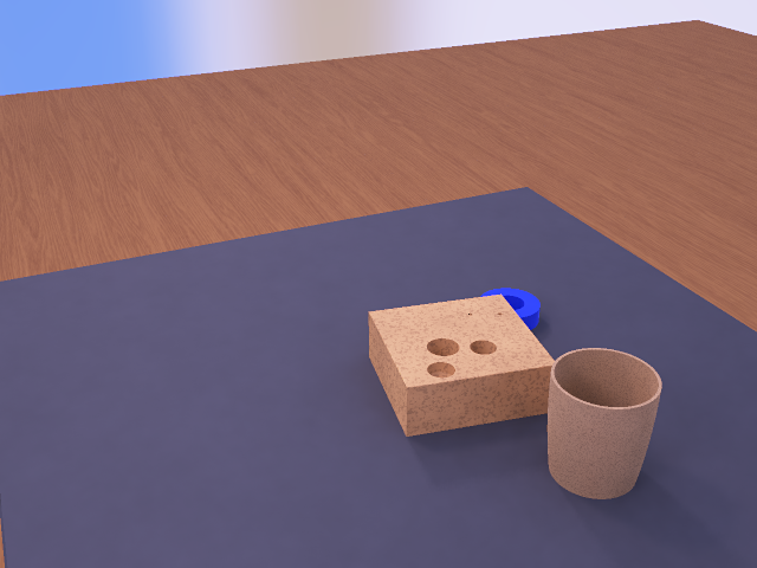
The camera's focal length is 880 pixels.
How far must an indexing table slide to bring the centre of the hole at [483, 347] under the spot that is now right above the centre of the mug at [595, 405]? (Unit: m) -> 0.135
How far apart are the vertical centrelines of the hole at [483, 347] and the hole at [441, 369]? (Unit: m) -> 0.055
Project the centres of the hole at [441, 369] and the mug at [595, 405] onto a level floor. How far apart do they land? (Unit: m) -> 0.142
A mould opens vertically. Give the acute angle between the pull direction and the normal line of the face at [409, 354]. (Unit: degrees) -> 0
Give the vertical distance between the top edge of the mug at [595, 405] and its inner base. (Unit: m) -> 0.090
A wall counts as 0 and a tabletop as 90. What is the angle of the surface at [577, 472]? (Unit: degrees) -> 6
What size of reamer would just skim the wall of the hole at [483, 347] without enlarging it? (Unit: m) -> 0.025
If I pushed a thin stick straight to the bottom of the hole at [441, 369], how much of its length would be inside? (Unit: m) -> 0.010
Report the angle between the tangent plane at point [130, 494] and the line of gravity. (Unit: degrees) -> 90
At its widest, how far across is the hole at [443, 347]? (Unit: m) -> 0.030
